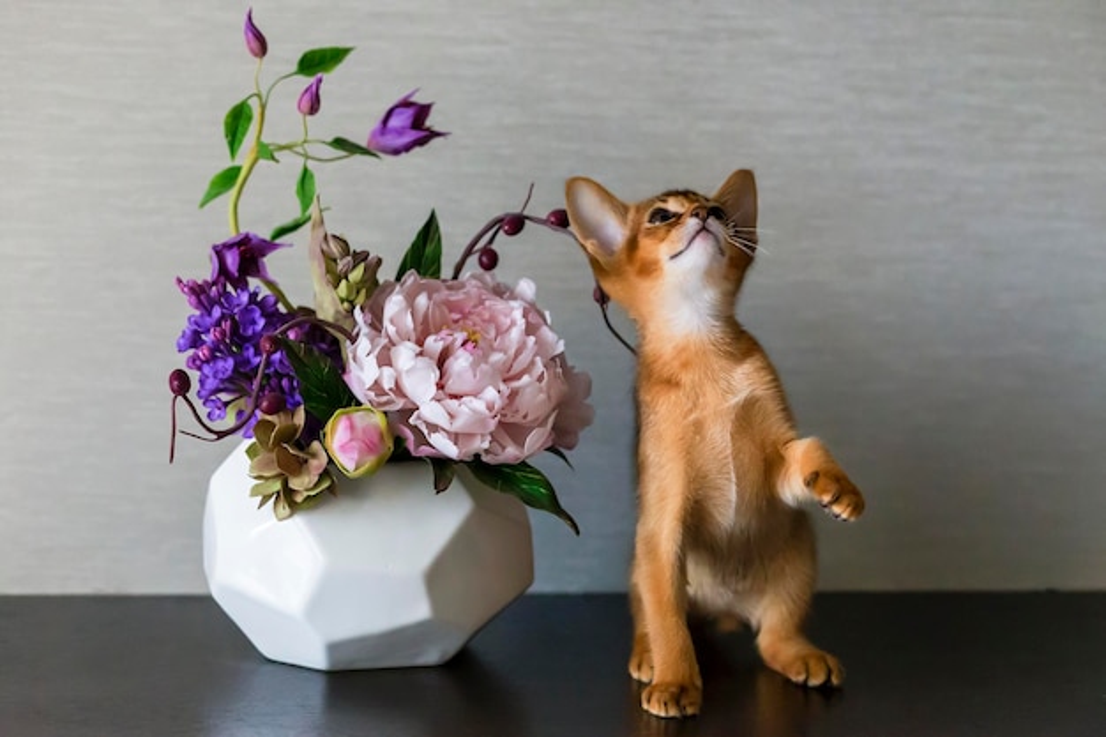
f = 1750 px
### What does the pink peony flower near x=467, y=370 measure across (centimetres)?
Around 12.4 cm across.

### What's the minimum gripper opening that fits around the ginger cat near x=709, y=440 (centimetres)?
It measures about 8.8 cm.

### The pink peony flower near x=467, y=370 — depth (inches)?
33.2 in or so.

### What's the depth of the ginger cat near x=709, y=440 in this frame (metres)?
0.873 m from the camera.

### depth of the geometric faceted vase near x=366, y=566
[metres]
The geometric faceted vase near x=366, y=566 sits about 0.858 m away.

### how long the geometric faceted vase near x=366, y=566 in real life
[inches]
It's about 6.5 in long.

